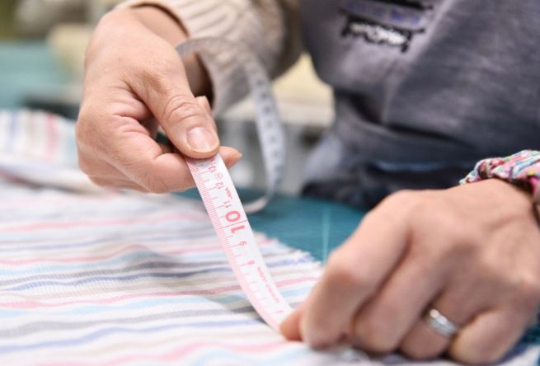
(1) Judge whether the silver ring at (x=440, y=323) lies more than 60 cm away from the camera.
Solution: Nope.
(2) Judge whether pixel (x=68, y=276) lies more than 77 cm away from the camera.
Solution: Nope.
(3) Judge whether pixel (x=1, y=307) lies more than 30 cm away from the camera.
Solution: Yep.
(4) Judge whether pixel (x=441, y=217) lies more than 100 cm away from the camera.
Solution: Nope.
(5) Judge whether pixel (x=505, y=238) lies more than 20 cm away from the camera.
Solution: Yep.
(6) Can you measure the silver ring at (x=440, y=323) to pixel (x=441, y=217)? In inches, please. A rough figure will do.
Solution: 2 in.
